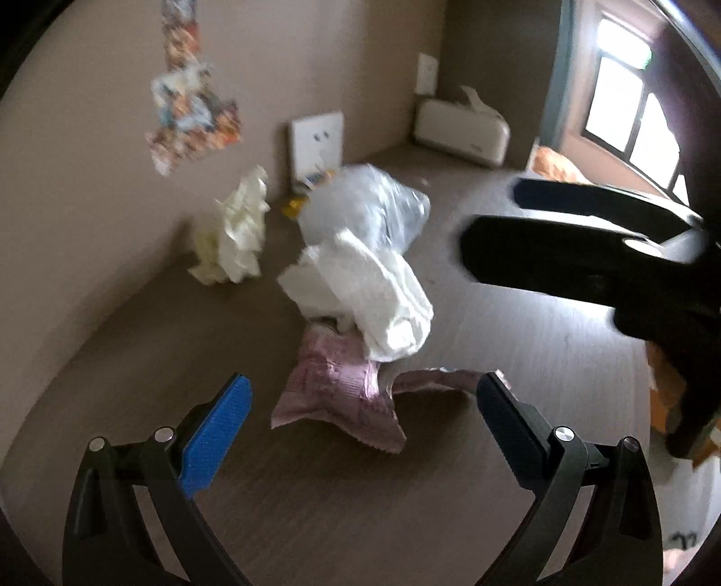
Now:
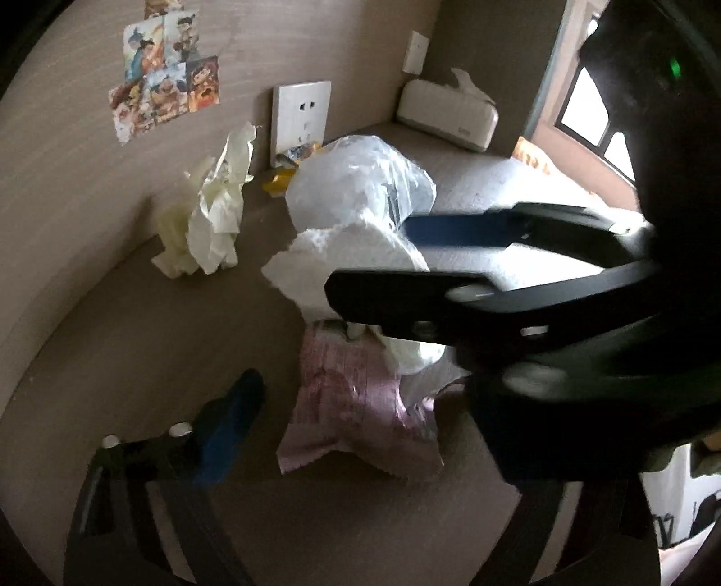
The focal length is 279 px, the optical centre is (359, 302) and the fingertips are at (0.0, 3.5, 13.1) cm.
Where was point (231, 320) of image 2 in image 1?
[252, 319]
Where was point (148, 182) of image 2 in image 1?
[184, 207]
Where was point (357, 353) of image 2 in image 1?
[341, 342]
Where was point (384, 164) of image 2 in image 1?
[377, 189]
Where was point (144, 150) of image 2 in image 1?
[180, 181]
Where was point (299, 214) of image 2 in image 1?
[310, 234]
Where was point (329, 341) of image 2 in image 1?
[321, 332]
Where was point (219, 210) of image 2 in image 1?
[243, 232]
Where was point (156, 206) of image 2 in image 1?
[192, 226]
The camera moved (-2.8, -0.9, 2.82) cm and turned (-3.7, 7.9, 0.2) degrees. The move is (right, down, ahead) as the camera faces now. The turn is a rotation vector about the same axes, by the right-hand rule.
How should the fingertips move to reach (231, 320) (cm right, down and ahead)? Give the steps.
In image 1: (252, 319)
Lens distortion: small
Corrected for the turn = (252, 319) rotated by (3.7, -7.9, -0.2) degrees = (205, 302)
Parallax in x = 205 - 231 = -26 px
Pixels from centre = 205 - 359 = -154 px
Depth = (focal length * move right - pixels from centre * move ahead) / parallax = (279 * (-2.8) - (-154) * 2.82) / (-26) = (-781.2 - (-434.28)) / (-26) = -346.92 / (-26) = 13.3 cm
Right of the camera ≈ -6.6 cm
Down from the camera ≈ 1.0 cm
From the fingertips = (right, down, depth) - fingertips = (-6.6, 1.0, 13.3) - (0.0, 3.5, 13.1) = (-6.6, -2.5, 0.2) cm
Between the fingers? no
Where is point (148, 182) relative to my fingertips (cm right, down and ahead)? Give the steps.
In image 1: (184, 207)
Lens distortion: too large to triangulate
Depth ≈ 13.6 cm
Right of the camera ≈ -14.5 cm
Down from the camera ≈ -8.2 cm
From the fingertips = (right, down, depth) - fingertips = (-14.5, -8.2, 13.6) - (0.0, 3.5, 13.1) = (-14.5, -11.7, 0.5) cm
Between the fingers? no
